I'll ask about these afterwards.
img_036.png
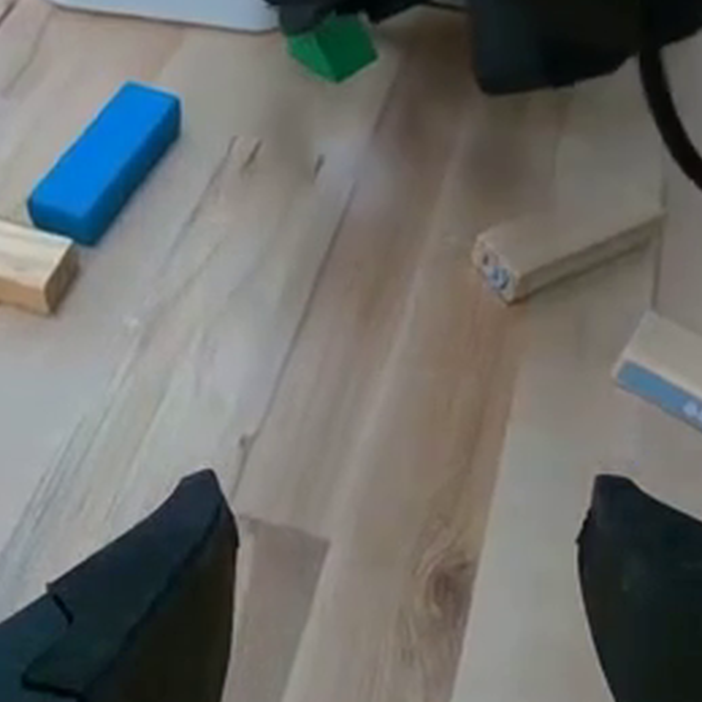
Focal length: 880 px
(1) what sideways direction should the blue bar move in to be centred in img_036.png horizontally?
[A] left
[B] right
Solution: B
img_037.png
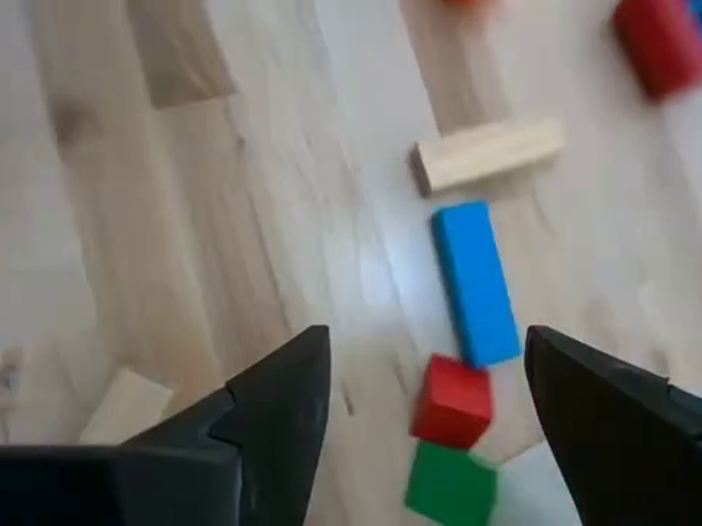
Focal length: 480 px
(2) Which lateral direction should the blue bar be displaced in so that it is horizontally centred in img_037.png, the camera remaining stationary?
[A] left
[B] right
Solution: A
